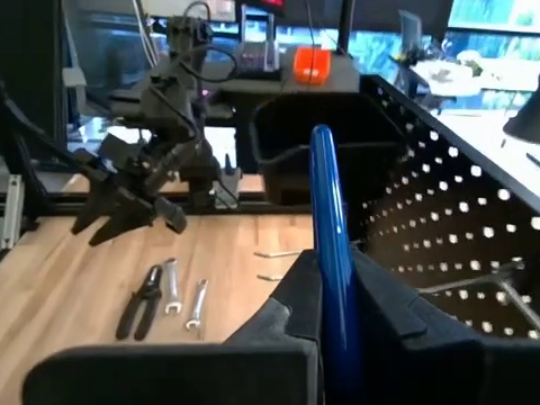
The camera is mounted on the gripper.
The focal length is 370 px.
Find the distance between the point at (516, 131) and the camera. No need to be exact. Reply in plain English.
The point at (516, 131) appears at a camera distance of 1.7 m.

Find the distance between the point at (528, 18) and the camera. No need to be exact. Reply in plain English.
The point at (528, 18) appears at a camera distance of 3.1 m.

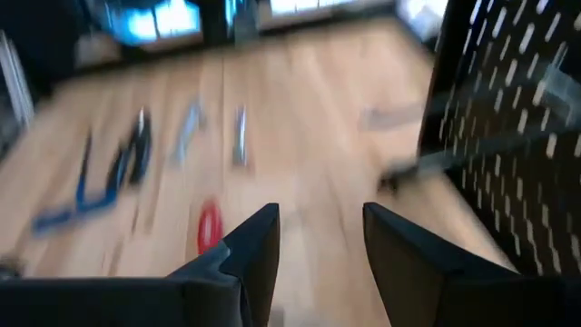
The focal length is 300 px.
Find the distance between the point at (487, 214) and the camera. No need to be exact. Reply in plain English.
The point at (487, 214) appears at a camera distance of 0.3 m.

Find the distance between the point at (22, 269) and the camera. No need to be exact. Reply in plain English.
The point at (22, 269) appears at a camera distance of 0.3 m.

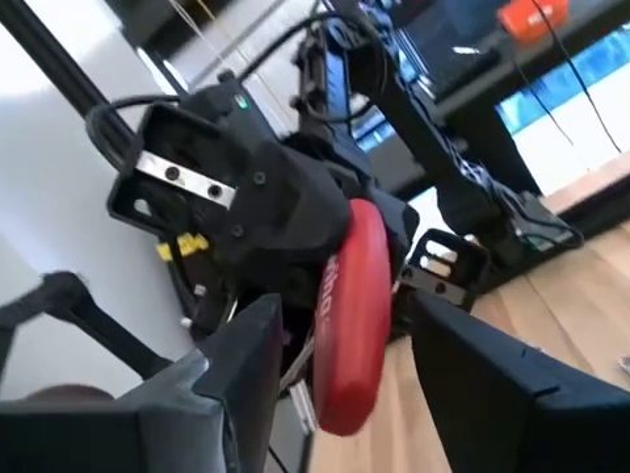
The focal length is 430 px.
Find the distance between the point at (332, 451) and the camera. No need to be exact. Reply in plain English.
The point at (332, 451) appears at a camera distance of 0.6 m.

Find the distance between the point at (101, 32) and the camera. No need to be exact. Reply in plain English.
The point at (101, 32) appears at a camera distance of 3.0 m.

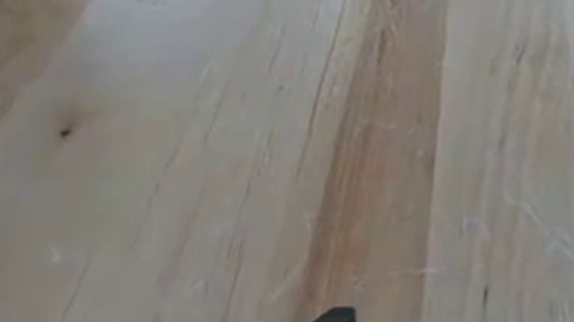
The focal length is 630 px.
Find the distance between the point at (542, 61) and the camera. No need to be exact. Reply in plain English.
The point at (542, 61) appears at a camera distance of 0.2 m.

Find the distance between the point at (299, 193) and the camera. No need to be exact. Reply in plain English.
The point at (299, 193) appears at a camera distance of 0.2 m.

